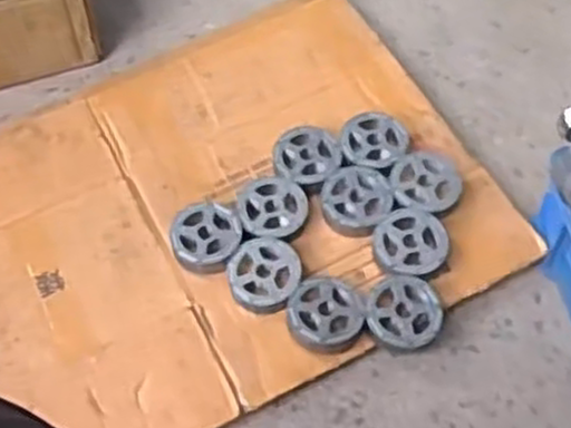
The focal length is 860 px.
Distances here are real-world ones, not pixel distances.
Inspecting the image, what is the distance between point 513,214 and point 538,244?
44 millimetres

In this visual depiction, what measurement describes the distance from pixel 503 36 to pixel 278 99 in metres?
0.323

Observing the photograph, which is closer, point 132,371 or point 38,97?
point 132,371

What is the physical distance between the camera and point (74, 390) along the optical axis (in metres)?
0.876

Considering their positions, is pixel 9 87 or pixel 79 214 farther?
pixel 9 87

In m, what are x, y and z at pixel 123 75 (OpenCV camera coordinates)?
(-0.213, -0.182, 1.117)

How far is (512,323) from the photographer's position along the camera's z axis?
931mm

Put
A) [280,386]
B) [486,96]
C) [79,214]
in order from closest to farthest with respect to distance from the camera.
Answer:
[280,386], [79,214], [486,96]

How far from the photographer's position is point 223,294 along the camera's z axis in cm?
93.3

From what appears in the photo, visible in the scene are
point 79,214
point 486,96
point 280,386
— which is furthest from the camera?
point 486,96

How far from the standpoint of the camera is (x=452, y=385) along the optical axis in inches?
35.34

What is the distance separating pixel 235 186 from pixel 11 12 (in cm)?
33.2

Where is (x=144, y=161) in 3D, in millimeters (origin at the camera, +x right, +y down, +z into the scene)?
(-168, -63, 1021)

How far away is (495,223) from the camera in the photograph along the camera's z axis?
3.175 ft

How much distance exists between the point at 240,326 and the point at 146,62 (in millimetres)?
402

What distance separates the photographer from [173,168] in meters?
1.018

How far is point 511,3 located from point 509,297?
0.442m

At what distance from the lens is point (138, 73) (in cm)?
111.2

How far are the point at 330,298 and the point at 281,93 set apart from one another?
289 millimetres

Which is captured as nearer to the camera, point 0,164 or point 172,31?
point 0,164

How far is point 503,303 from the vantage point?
3.093ft

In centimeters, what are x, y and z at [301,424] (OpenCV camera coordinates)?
(1.6, 21.4, 88.6)

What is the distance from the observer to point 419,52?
1.126m
